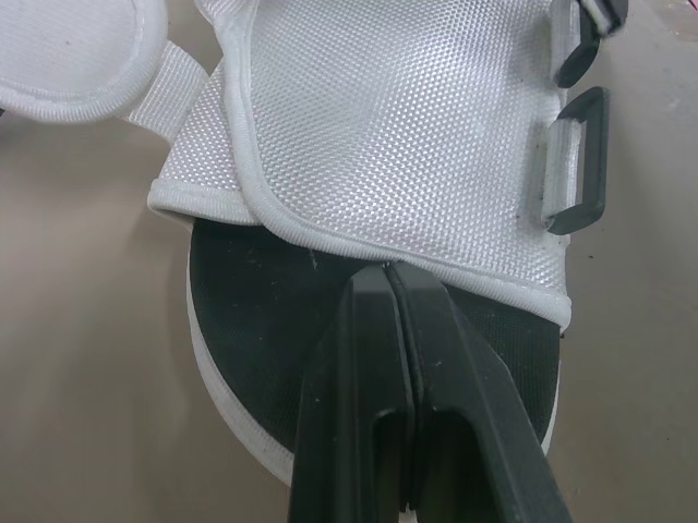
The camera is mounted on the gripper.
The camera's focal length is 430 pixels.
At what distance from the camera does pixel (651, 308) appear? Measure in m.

0.12

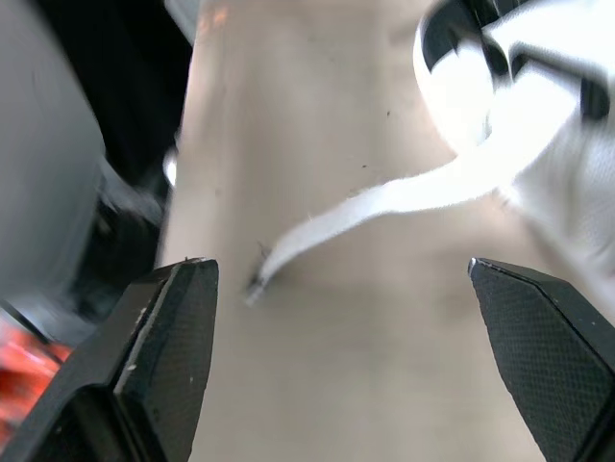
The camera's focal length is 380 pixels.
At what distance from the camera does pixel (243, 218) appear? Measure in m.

0.18

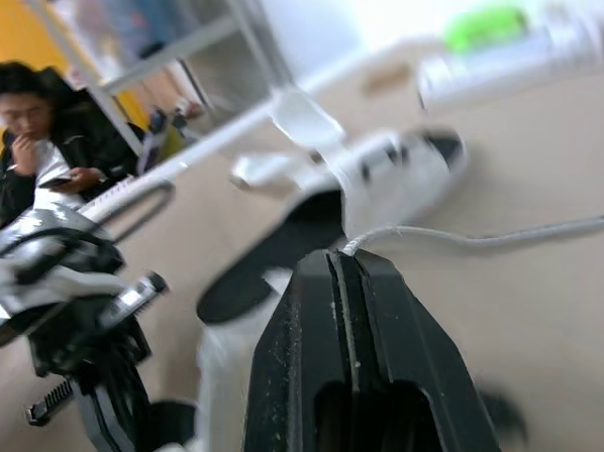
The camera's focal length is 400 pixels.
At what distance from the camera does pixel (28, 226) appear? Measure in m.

0.25

